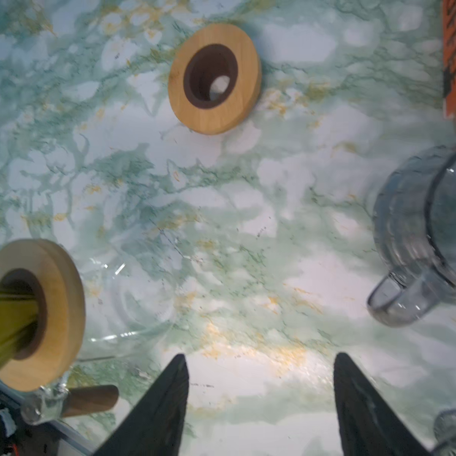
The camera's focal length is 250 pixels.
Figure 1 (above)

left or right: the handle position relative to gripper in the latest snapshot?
Left
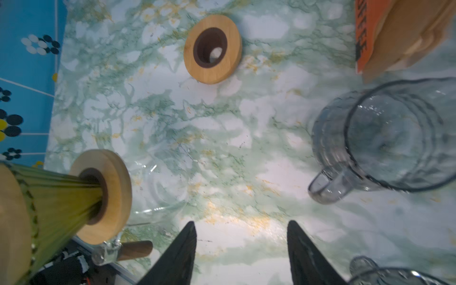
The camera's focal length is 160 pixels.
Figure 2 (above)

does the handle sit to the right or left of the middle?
Left
